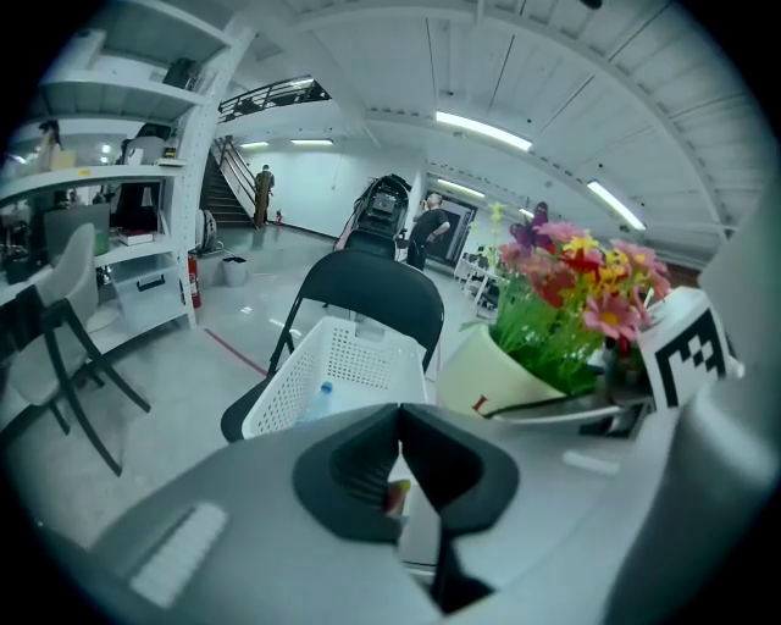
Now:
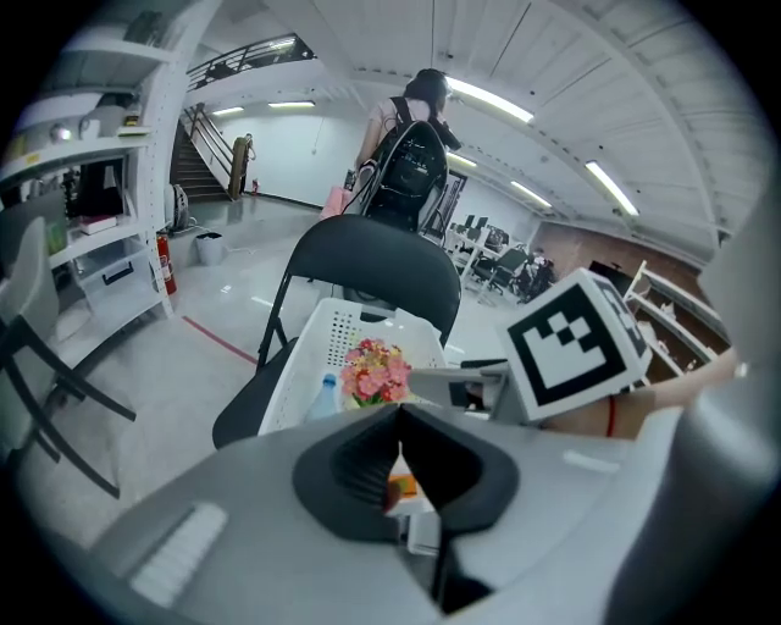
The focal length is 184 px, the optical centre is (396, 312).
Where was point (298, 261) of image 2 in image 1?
[308, 286]
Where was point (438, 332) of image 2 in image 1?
[423, 349]
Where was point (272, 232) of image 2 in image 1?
[292, 260]
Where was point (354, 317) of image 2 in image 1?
[350, 334]
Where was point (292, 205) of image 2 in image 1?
[312, 236]
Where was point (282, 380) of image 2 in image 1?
[281, 369]
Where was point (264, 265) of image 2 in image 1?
[282, 290]
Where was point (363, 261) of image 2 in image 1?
[359, 287]
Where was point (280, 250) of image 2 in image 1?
[297, 277]
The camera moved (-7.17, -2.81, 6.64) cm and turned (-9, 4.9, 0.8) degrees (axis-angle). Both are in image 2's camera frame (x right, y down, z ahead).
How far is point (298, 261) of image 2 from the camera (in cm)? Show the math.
Match in image 1: (308, 286)
Lens distortion: too large to triangulate
Depth by eye ≈ 42.0 cm
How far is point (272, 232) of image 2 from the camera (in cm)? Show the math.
Match in image 1: (292, 260)
Lens distortion: too large to triangulate
Depth by eye ≈ 225.6 cm
